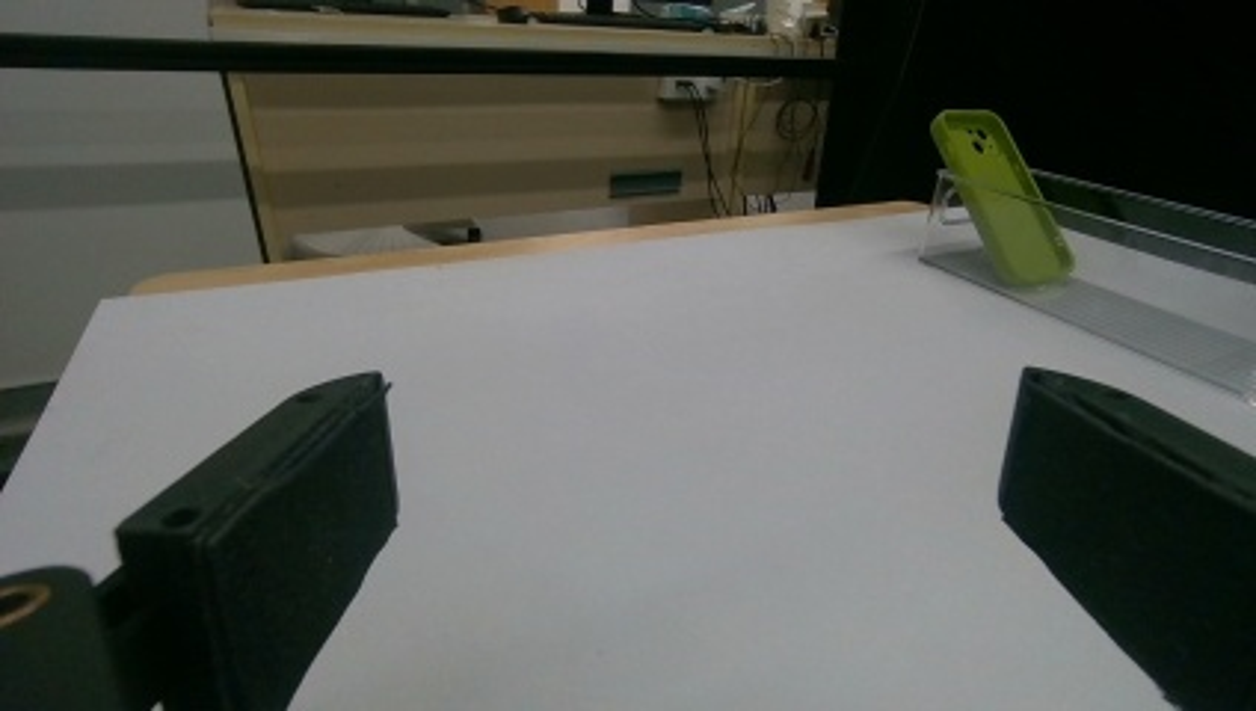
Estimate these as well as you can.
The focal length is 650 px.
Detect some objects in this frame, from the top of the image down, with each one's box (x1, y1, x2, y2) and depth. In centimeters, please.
1. white wall power outlet: [658, 77, 726, 101], 157.0 cm
2. green smartphone case: [930, 110, 1072, 287], 44.6 cm
3. clear acrylic tray: [918, 172, 1256, 406], 37.5 cm

